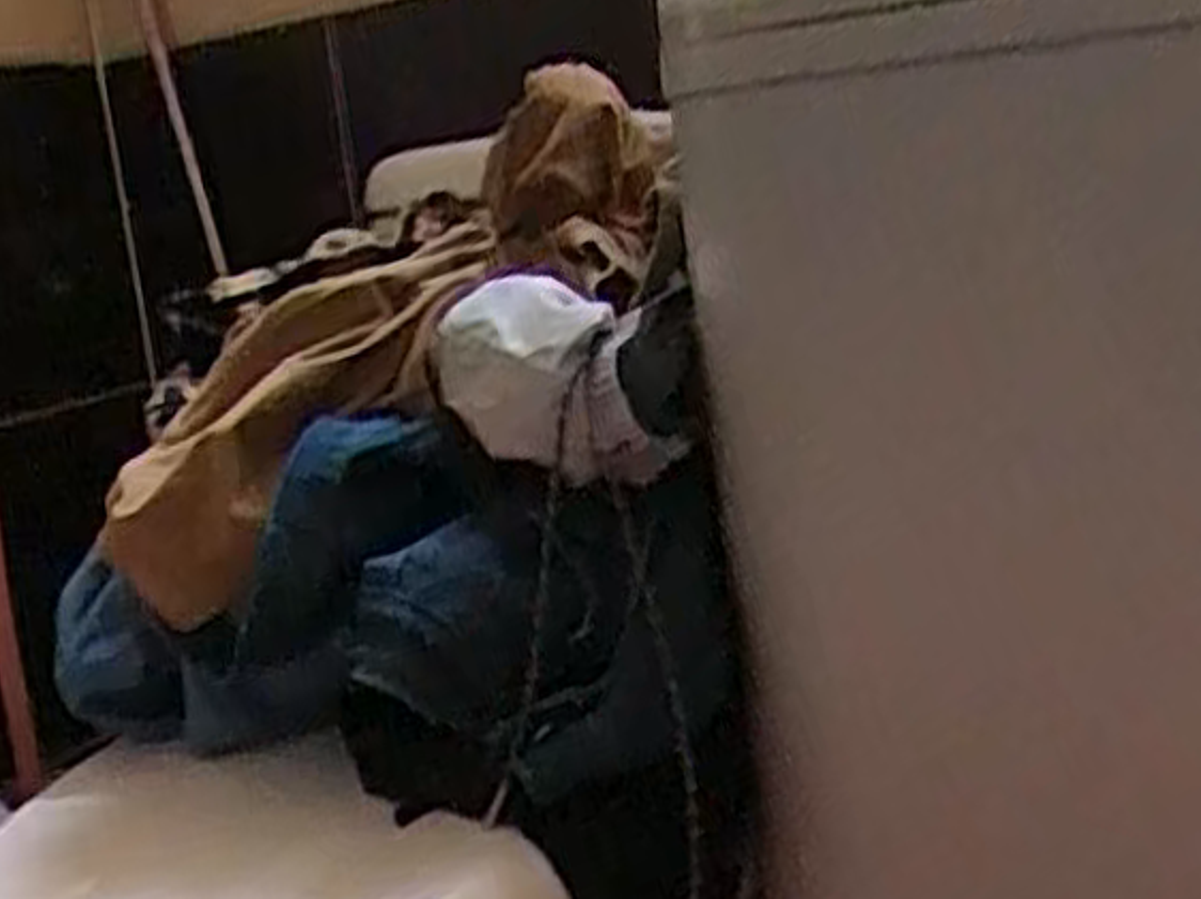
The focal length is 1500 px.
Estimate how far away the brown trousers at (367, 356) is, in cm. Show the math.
Edges: (126, 578), (647, 126)
Physical span ~ 33.9 cm
Span in pixels = sqrt((647 - 126)**2 + (578 - 126)**2) = 690 px
Distance from the camera = focal length * physical span / span in pixels = 1500 * 33.9 / 690 = 73.7 cm
